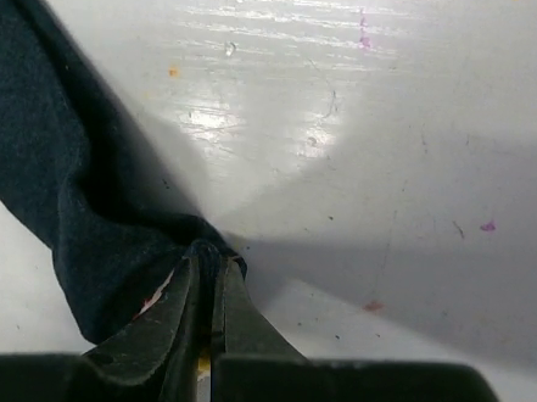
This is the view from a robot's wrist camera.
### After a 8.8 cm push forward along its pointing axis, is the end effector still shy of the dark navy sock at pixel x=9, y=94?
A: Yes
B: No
B: No

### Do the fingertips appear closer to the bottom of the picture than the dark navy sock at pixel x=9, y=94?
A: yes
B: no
A: yes

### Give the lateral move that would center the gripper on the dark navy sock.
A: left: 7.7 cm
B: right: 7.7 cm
A: left: 7.7 cm

